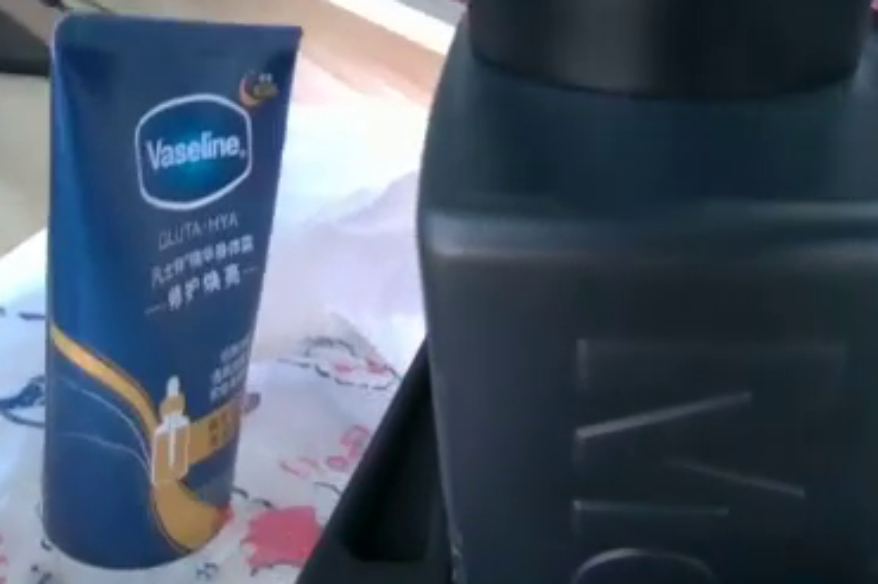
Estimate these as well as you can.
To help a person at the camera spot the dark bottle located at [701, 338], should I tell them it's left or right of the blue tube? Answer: right
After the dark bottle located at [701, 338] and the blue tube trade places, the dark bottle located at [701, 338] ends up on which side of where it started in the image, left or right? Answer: left
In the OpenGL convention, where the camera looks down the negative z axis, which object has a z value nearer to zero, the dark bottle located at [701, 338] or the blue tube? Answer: the dark bottle
